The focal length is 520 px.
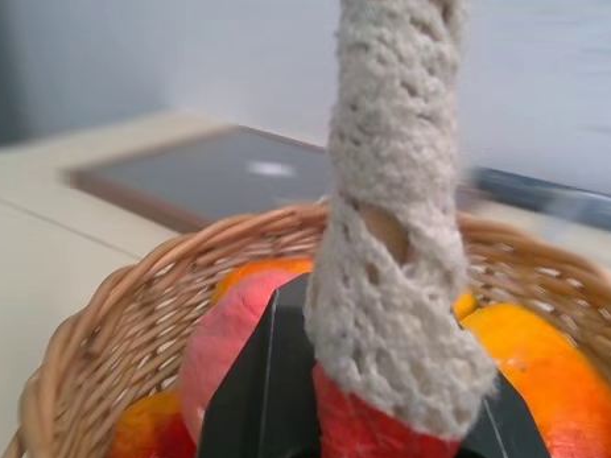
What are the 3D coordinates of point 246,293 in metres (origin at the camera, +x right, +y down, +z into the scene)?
(-0.017, 0.018, 0.147)

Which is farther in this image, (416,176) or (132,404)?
(132,404)

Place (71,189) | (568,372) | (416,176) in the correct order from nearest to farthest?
(416,176), (568,372), (71,189)

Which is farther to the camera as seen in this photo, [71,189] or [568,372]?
[71,189]

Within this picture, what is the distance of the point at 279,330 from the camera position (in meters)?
0.07

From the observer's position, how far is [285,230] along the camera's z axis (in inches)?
8.74

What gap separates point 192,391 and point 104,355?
0.207 feet

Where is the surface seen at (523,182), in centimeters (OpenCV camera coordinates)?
(24.8, -5.2, 58.9)

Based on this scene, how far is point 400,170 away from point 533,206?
576 mm

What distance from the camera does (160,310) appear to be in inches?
8.15

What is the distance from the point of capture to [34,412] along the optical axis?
13.0 cm

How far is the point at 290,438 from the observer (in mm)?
56

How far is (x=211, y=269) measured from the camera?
23.2 centimetres

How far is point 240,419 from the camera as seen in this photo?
0.06m

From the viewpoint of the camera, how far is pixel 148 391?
20.0 centimetres

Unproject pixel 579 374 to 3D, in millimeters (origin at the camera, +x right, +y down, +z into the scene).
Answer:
(83, 44, 154)

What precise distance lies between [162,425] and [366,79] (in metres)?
0.14

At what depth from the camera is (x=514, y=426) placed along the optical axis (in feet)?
0.20

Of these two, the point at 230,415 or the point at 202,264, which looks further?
the point at 202,264

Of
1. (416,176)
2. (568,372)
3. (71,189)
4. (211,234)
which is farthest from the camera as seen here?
(71,189)

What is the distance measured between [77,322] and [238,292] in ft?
0.17

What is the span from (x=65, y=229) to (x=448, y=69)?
0.48m

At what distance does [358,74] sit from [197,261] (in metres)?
0.18
